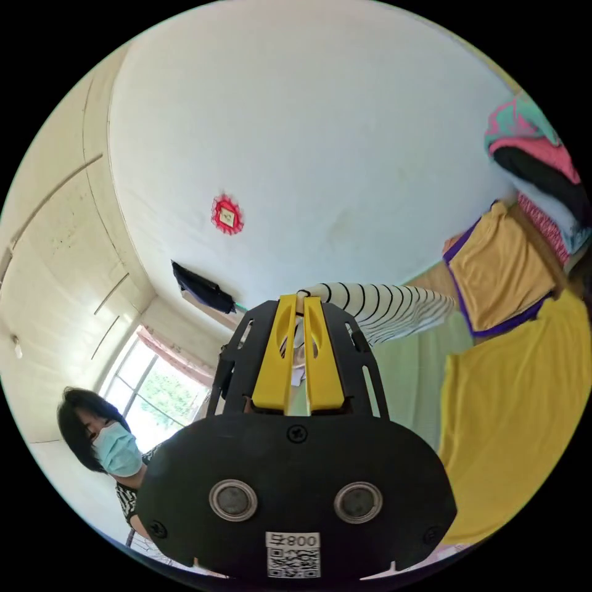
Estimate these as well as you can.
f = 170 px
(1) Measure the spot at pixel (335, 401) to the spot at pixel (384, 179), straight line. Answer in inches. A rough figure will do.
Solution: About 31 in.
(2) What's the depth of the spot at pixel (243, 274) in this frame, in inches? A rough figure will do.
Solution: About 51 in.
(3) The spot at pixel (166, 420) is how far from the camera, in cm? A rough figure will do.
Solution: About 227 cm.
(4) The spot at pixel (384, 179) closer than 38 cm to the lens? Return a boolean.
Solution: False
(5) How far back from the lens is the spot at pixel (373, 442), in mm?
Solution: About 41 mm.
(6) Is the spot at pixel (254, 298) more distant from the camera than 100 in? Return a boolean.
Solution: False
